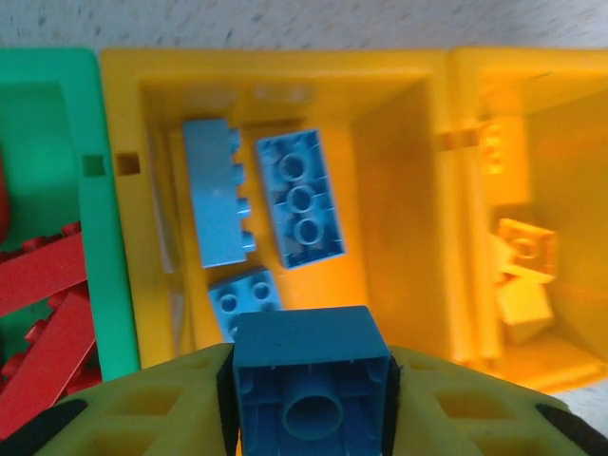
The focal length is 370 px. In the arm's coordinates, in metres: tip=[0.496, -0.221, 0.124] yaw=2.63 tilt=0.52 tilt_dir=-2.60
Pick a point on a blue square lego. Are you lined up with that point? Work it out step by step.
Blue square lego: pixel (250, 292)
Spot straight below the gripper: (309, 363)
Error right in the image ≈ -0.005 m
Error up in the image ≈ 0.002 m
Image right, in the arm's axes = (cos(yaw), sin(yaw)) = (cos(2.63), sin(2.63)) = (-0.872, 0.490)
Image up, in the arm's axes = (-sin(yaw), cos(yaw)) = (-0.490, -0.872)
Move = error right * image right + error up * image up = -0.005 * (-0.872, 0.490) + 0.002 * (-0.490, -0.872) = (0.003, -0.004) m
New position = tip + move = (0.496, -0.221) + (0.003, -0.004) = (0.499, -0.225) m
Length of the move = sqrt(0.003^2 + (-0.004)^2) = 0.005 m
Lined up (within 0.02 m)? 0.005 < 0.02, so yes
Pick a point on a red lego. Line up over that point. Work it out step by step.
Red lego: pixel (47, 266)
Spot straight below the gripper: (309, 363)
Error right in the image ≈ -0.086 m
Error up in the image ≈ 0.018 m
Image right, in the arm's axes = (cos(yaw), sin(yaw)) = (cos(2.63), sin(2.63)) = (-0.872, 0.490)
Image up, in the arm's axes = (-sin(yaw), cos(yaw)) = (-0.490, -0.872)
Move = error right * image right + error up * image up = -0.086 * (-0.872, 0.490) + 0.018 * (-0.490, -0.872) = (0.066, -0.058) m
New position = tip + move = (0.496, -0.221) + (0.066, -0.058) = (0.562, -0.279) m
Length of the move = sqrt(0.066^2 + (-0.058)^2) = 0.088 m
Lined up before the move (within 0.02 m)? 0.088 >= 0.02, so no
